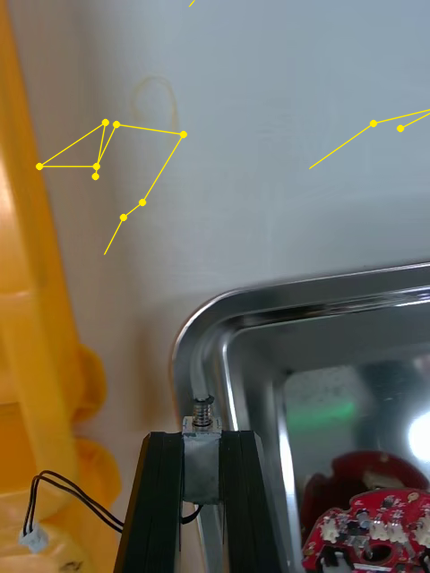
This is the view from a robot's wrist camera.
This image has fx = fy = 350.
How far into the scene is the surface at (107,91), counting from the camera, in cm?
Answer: about 17.3 centimetres
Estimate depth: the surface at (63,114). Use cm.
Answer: about 17.4 centimetres
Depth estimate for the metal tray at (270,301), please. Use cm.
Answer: about 16.0 centimetres
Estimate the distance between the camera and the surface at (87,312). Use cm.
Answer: about 19.3 centimetres
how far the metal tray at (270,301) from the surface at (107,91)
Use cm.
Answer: about 13.0 centimetres
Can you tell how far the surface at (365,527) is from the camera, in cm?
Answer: about 19.6 centimetres
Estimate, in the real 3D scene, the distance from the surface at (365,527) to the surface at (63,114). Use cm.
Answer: about 27.6 centimetres
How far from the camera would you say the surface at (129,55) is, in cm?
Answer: about 17.0 centimetres
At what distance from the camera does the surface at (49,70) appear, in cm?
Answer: about 17.1 centimetres
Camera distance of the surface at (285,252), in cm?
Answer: about 18.7 centimetres
